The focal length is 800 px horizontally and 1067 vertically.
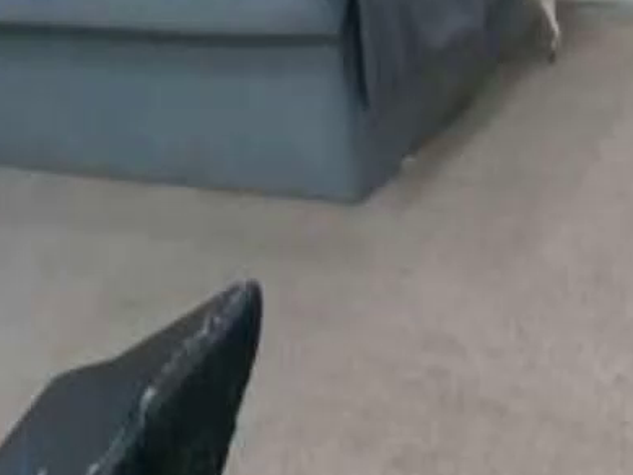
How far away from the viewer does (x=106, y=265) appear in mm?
1001

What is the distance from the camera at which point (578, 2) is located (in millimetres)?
1510

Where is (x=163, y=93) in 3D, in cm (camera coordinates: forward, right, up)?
(110.4, -18.7, 13.6)

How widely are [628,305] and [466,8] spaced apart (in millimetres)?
478

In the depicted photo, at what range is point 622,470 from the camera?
55.1 cm

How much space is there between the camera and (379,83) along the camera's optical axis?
939 mm

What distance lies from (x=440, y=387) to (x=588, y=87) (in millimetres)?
643

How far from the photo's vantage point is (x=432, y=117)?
1.123m

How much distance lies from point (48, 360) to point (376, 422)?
372mm

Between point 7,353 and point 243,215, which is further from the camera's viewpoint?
point 243,215

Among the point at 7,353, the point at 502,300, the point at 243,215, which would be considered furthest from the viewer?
the point at 243,215

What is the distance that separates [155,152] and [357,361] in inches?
20.13

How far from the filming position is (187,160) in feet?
3.685

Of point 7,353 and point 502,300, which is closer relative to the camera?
point 502,300

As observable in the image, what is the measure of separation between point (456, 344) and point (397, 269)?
14.6 cm

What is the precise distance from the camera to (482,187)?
3.179ft

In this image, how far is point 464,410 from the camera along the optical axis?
646 millimetres

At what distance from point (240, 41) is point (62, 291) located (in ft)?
0.960

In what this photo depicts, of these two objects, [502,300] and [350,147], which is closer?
[502,300]

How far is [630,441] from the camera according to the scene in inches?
22.61

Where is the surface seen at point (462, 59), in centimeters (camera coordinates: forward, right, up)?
(116.7, 21.4, 19.6)

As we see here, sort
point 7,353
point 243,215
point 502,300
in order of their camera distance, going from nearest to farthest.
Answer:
1. point 502,300
2. point 7,353
3. point 243,215

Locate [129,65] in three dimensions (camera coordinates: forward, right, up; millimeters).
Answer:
(1120, -231, 163)
